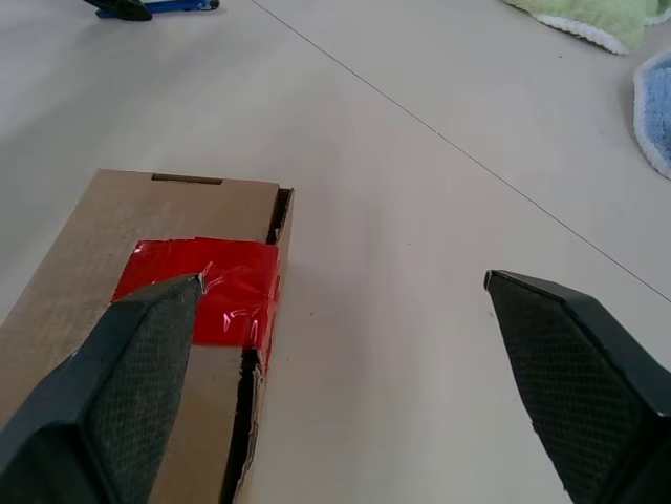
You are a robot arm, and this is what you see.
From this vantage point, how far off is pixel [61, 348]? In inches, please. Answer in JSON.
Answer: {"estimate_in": 5.5}
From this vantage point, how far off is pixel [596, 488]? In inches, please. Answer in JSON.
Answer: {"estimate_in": 2.5}
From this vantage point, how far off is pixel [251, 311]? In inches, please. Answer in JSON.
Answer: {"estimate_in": 5.8}
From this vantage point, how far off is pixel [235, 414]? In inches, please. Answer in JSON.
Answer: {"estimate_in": 5.0}
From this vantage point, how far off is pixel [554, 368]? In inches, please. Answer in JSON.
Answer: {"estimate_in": 2.9}
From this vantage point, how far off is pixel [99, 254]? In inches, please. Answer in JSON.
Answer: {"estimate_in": 6.5}
